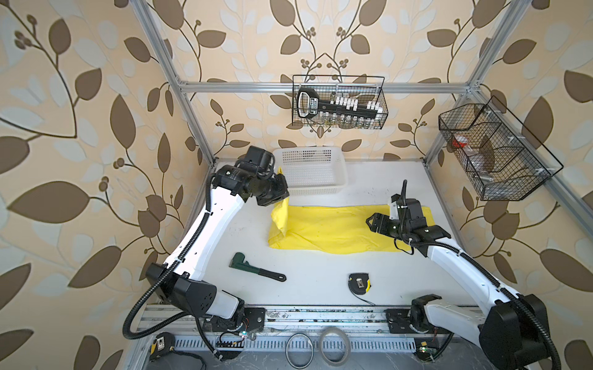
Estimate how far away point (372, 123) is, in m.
0.890
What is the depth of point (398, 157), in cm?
125.9
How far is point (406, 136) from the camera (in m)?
1.144
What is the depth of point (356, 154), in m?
1.232
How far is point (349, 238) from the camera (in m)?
0.921
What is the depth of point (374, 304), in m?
0.787
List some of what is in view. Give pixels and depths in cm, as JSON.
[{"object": "black yellow tape measure", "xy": [359, 284], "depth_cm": 80.4}, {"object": "side black wire basket", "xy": [488, 142], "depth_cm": 81.7}, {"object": "green pipe wrench", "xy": [238, 261], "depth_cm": 86.7}, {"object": "red capped item in basket", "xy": [459, 141], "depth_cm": 82.4}]
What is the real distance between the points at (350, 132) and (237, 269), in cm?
80.4
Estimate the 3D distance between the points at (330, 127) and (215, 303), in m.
0.872
